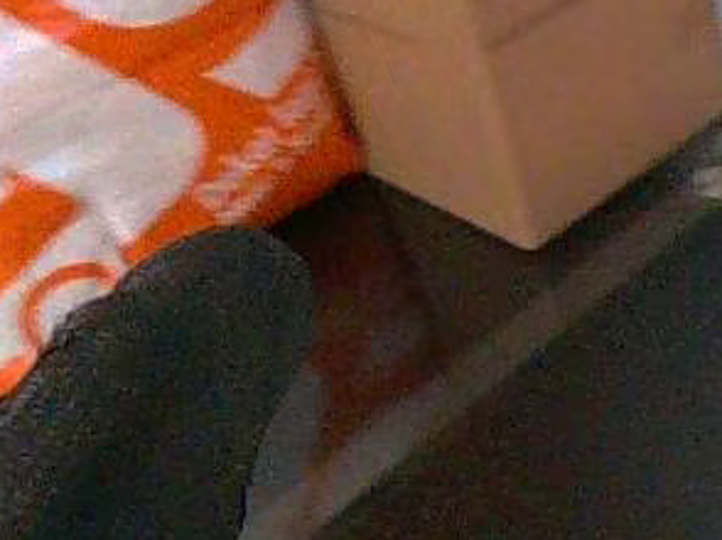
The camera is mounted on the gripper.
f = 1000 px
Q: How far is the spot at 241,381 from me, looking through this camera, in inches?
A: 3.5
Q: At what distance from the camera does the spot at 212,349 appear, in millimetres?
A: 83
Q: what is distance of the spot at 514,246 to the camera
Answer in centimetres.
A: 53.1
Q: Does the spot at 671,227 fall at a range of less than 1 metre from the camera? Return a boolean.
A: true
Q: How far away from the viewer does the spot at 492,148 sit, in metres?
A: 0.494
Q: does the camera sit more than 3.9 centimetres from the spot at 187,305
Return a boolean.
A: true
